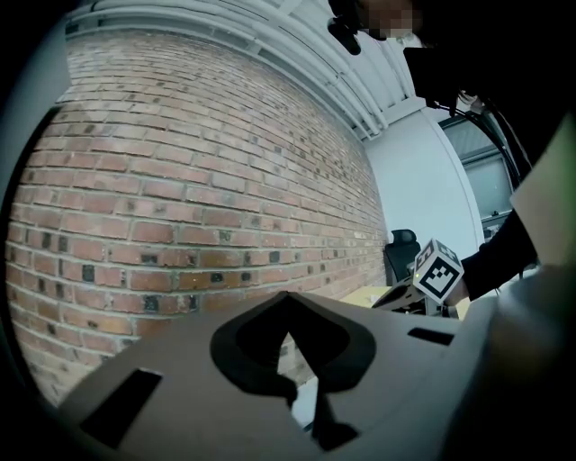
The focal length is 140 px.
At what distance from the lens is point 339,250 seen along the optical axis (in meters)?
0.72

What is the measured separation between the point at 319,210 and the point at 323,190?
14.4 centimetres

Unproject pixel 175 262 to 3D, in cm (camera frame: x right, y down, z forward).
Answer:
(-27.5, 8.5, 27.9)

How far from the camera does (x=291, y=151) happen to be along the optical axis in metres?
0.63

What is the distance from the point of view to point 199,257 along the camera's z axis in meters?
0.32

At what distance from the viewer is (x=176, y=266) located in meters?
0.28

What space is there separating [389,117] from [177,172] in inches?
101.75

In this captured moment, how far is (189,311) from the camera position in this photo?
269mm

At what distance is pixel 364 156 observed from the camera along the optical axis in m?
1.60

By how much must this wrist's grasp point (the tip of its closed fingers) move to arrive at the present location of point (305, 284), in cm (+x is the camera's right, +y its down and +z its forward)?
(6.9, 17.5, 40.9)

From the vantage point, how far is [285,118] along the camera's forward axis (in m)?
0.67

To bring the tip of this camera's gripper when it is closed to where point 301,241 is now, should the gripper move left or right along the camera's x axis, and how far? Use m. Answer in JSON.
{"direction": "right", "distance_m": 0.051}

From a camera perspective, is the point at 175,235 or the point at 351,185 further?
the point at 351,185

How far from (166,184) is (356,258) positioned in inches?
39.82

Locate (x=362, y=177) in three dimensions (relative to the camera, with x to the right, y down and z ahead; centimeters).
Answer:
(78.5, -52.5, 125.5)

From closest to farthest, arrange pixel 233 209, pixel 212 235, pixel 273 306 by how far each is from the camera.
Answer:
pixel 273 306, pixel 212 235, pixel 233 209

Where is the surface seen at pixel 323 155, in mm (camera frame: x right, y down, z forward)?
(248, -490, 829)

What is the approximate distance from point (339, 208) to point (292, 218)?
408 mm

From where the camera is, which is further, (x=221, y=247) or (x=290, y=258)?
(x=290, y=258)

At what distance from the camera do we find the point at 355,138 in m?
1.58

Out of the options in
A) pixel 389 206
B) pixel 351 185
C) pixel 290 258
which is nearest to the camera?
pixel 290 258

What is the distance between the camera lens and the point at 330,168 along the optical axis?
845 mm

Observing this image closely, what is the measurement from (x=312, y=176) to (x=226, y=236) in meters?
0.54

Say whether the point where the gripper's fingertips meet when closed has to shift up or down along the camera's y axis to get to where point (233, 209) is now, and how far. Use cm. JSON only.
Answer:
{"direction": "up", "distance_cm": 11.2}

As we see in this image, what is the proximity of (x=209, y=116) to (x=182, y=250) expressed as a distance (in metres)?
0.49

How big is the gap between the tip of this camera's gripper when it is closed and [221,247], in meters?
0.31
